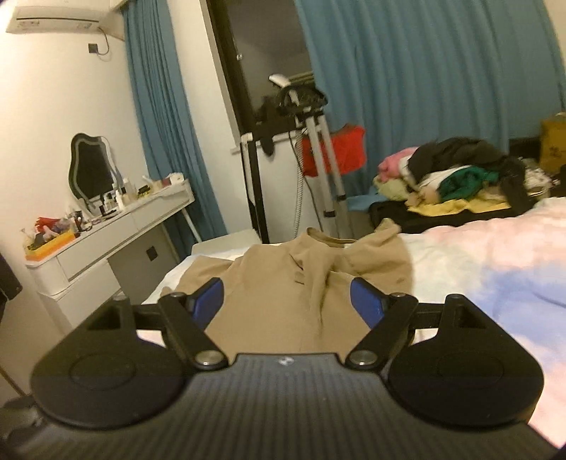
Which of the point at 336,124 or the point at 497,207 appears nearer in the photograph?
the point at 497,207

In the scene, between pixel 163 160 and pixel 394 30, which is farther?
pixel 163 160

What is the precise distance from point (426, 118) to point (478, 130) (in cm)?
33.3

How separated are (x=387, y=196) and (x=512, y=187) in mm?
611

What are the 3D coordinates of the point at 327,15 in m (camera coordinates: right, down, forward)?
(0.224, -1.155, 1.125)

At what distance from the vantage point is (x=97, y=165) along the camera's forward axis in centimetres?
131.9

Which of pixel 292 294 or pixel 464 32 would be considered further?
pixel 464 32

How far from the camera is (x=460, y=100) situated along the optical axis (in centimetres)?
111.5

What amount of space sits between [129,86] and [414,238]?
2134 mm

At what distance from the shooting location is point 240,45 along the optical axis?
1536 millimetres

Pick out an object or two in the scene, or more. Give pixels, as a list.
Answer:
- dark open suitcase (443, 220)
- air conditioner (63, 17)

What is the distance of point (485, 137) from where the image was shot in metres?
1.14

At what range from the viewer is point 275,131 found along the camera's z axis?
159.6 centimetres

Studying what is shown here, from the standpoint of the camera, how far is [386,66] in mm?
1186

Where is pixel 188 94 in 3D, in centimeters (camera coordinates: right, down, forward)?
(-71.3, -91.1, 164.0)

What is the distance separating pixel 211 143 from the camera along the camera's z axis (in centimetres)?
174.4

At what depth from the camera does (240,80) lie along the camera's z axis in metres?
1.64

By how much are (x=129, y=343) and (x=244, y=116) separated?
1849 millimetres
